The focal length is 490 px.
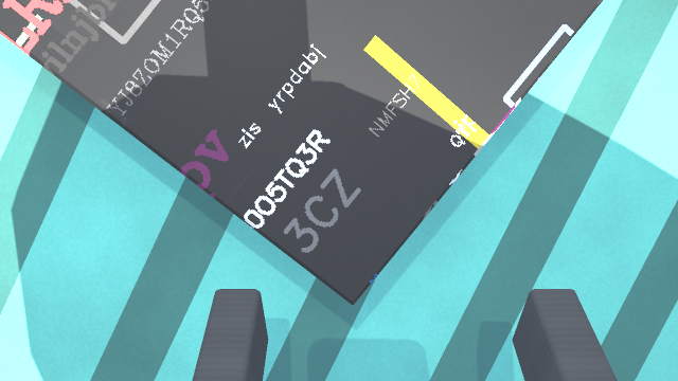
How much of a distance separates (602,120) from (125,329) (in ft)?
0.489

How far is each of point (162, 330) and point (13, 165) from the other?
59 mm

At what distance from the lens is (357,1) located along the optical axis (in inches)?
3.62

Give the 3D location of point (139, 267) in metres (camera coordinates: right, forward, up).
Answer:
(-0.055, 0.135, -0.021)

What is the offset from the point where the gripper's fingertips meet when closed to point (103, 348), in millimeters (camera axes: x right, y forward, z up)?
(-77, 35, -18)

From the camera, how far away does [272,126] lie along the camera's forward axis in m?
0.093

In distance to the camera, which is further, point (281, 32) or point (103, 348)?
point (103, 348)

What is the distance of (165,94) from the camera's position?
3.55 inches

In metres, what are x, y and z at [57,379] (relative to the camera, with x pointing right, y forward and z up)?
(-0.078, 0.136, -0.053)

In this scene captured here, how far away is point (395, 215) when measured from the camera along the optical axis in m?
0.097

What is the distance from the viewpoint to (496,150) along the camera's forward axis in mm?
142

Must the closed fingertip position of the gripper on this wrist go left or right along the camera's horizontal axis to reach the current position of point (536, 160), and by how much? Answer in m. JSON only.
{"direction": "right", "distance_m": 0.047}

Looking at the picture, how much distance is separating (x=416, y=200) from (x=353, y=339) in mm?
63

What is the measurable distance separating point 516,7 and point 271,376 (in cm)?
11.4

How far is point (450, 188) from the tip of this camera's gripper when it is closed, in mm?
52

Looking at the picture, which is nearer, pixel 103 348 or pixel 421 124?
pixel 421 124

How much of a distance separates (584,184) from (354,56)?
9.0 centimetres

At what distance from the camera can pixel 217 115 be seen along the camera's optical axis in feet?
0.300

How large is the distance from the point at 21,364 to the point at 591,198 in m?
0.169

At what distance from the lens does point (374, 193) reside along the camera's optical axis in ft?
0.315

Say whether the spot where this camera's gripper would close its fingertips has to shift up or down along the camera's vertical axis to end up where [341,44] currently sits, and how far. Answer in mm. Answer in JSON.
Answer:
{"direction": "up", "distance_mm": 54}

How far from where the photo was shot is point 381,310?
143 millimetres

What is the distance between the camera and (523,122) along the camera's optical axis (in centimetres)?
14.2

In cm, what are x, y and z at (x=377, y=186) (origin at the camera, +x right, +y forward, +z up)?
(0.8, 9.6, 0.1)

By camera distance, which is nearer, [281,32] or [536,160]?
[281,32]
